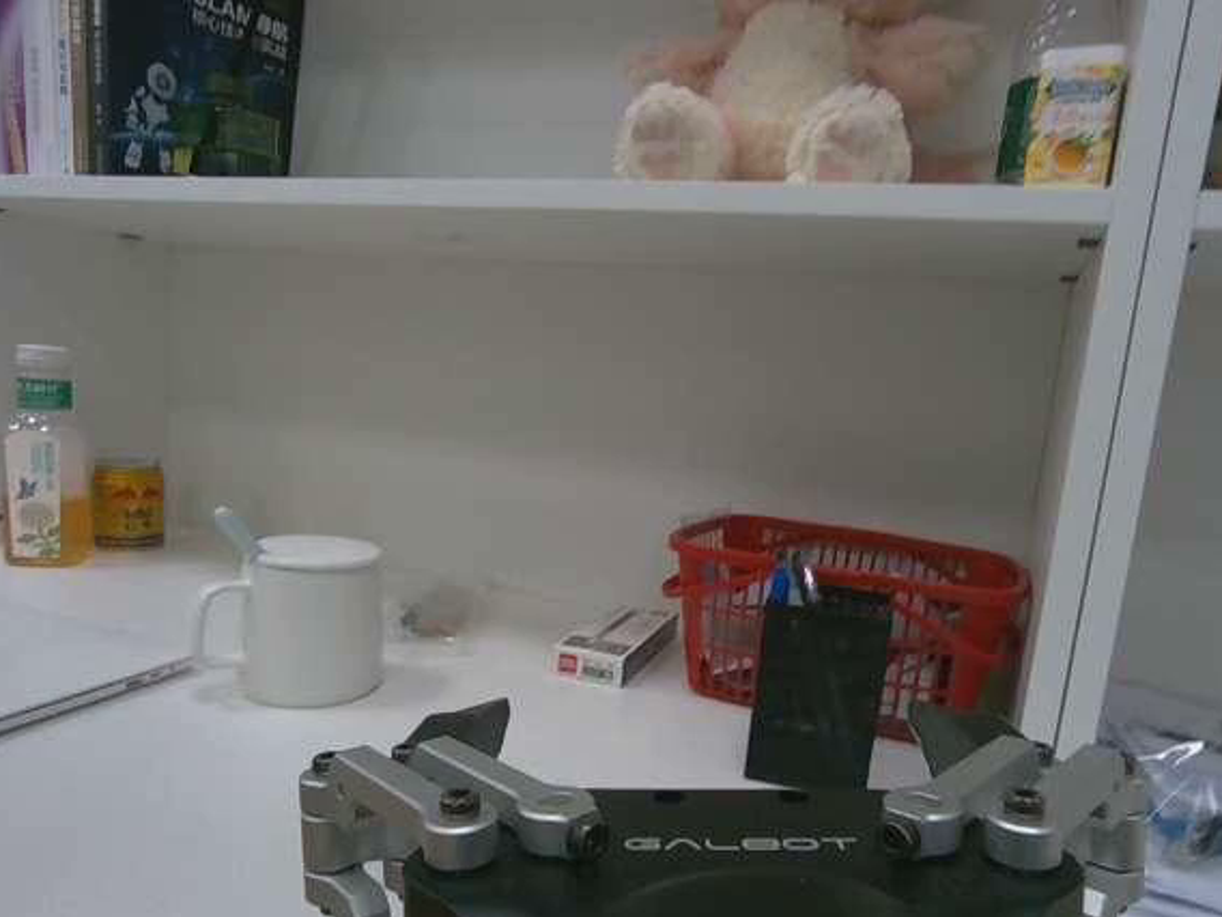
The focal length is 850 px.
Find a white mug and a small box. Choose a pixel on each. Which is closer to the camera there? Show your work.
White mug: pixel (308, 590), depth ≈ 52.7 cm
Small box: pixel (609, 651), depth ≈ 63.6 cm
Depths: 52.7 < 63.6
Answer: white mug
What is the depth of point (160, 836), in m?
0.39
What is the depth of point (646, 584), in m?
0.81
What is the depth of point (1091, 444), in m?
0.44
